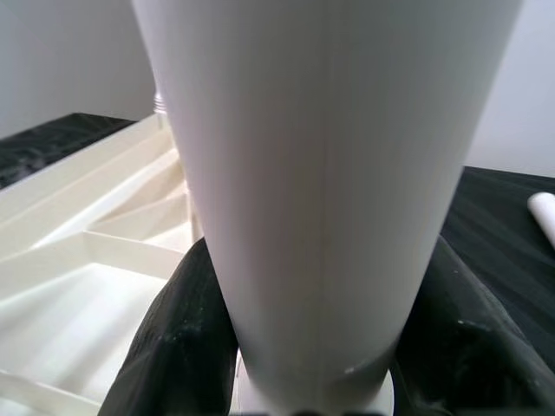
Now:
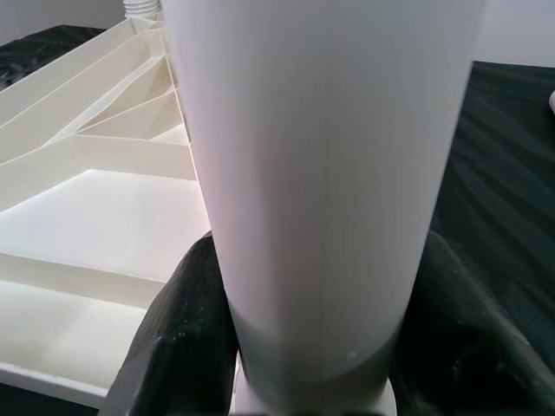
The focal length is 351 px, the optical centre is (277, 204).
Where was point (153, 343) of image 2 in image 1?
on the gripper
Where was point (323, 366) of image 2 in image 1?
moved
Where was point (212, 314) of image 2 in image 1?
on the gripper
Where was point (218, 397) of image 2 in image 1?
on the gripper
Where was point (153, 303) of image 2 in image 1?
on the gripper
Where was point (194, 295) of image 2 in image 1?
on the gripper
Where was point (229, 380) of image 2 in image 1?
on the gripper
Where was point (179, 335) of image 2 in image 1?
on the gripper
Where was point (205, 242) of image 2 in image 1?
on the gripper
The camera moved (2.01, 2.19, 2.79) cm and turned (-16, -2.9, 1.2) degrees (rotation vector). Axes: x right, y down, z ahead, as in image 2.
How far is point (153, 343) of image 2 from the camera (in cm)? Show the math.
Same point in image 1: it moves with the camera, so can't triangulate
Depth by eye ≈ 5.4 cm
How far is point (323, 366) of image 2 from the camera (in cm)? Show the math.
Same point in image 1: it moved, so can't triangulate
Depth by eye ≈ 5.9 cm
